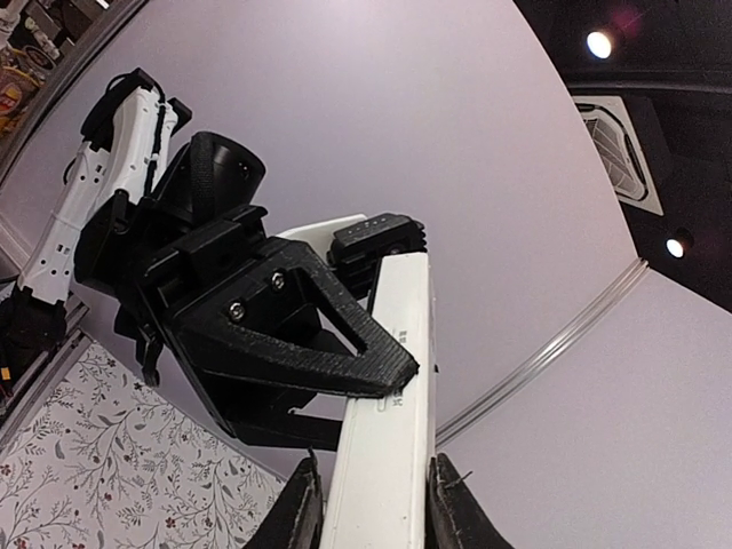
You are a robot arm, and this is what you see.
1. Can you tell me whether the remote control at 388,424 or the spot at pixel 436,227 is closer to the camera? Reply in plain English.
Should be the remote control at 388,424.
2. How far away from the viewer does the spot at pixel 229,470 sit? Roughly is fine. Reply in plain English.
I'd estimate 635 mm.
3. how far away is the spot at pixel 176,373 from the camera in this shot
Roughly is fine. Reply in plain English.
Maybe 653 mm.
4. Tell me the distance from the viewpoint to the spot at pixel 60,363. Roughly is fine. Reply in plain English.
The depth is 463 mm.
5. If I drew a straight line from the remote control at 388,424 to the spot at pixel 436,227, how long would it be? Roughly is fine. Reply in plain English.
They're about 579 mm apart.
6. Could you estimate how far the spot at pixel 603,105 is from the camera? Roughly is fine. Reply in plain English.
I'd say 2116 mm.
